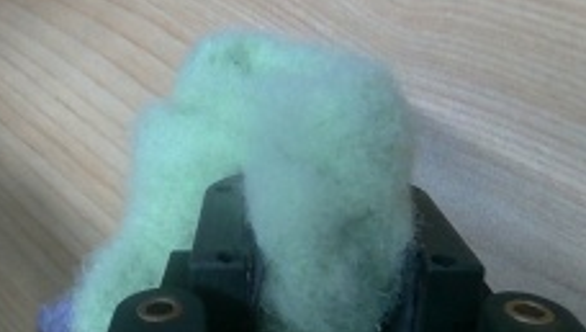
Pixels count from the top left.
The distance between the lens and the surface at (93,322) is 3.5 in.
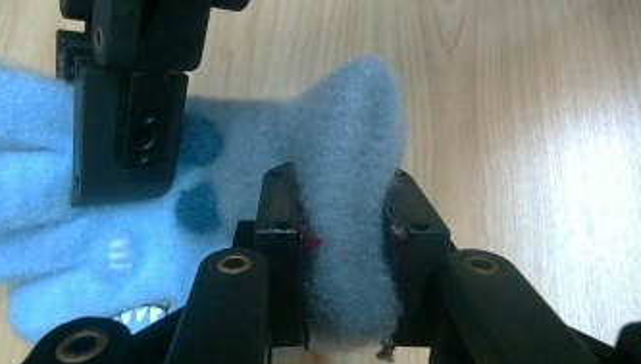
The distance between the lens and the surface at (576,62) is 7.9 in.
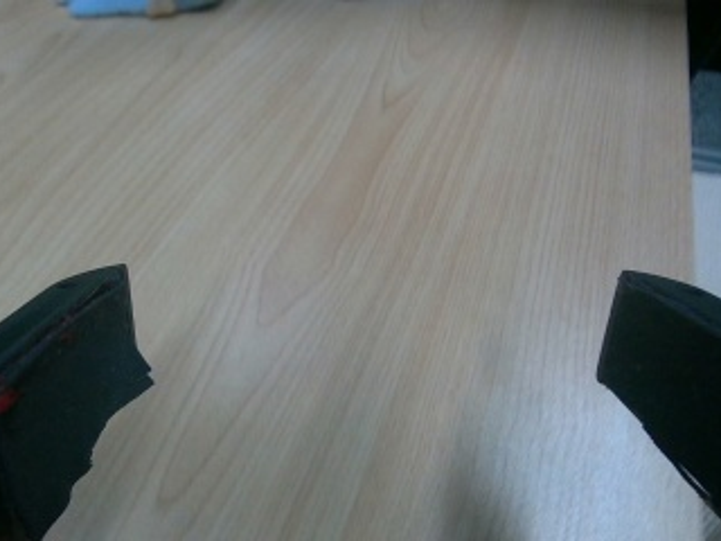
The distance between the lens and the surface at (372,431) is 5.4 in.
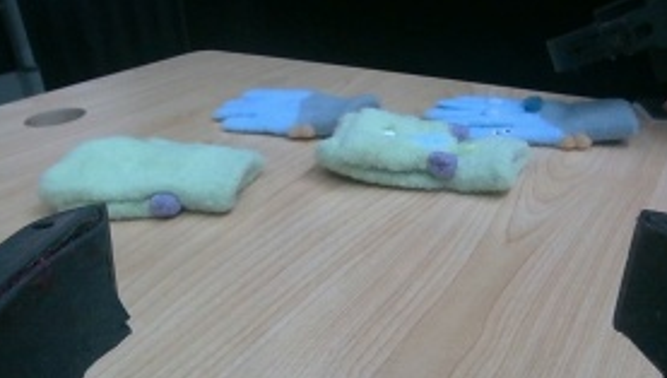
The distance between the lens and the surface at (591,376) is 6.8 in.
